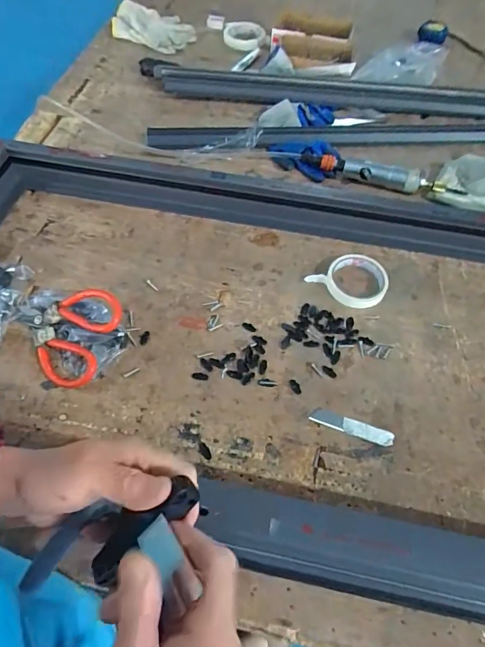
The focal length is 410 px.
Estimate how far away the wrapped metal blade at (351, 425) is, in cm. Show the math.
Edge pixels: (312, 412), (393, 442)
Physical size across the view ≈ 11.1 cm
Apparent size = √((393 - 312)² + (442 - 412)²) = 86 px
Distance from the camera = focal length × physical size / apparent size = 410 × 11.1 / 86 = 52.9 cm
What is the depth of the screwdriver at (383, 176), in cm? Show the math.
Edge pixels: (299, 158), (468, 193)
Physical size across the view ≈ 31.6 cm
Apparent size = √((468 - 299)² + (193 - 158)²) = 173 px
Distance from the camera = focal length × physical size / apparent size = 410 × 31.6 / 173 = 74.9 cm
